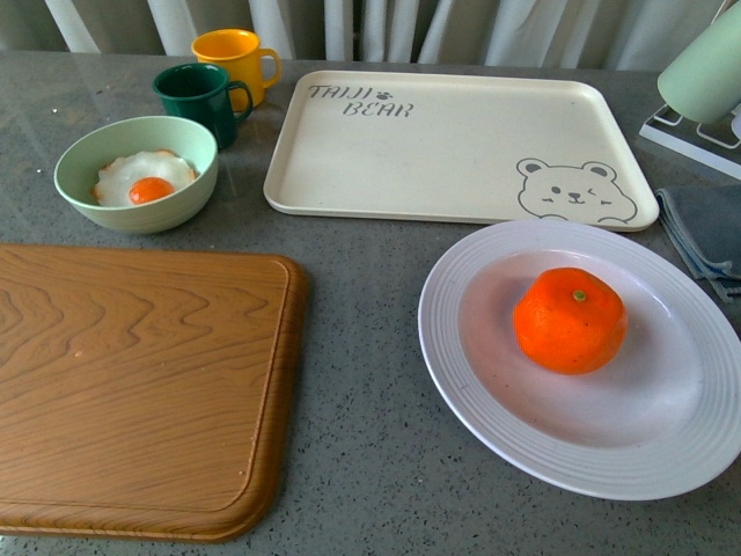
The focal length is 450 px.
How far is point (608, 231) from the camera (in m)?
0.40
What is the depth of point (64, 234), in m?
0.42
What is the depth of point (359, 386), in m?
0.32
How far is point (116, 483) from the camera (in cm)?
26.1
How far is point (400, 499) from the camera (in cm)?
27.7
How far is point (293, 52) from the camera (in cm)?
65.5
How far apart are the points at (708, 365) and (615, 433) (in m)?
0.08
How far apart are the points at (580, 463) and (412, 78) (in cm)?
52.8
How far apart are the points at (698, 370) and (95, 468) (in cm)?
39.5
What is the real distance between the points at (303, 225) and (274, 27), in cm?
36.1
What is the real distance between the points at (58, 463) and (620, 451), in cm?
33.9
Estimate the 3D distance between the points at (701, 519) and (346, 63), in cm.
62.8
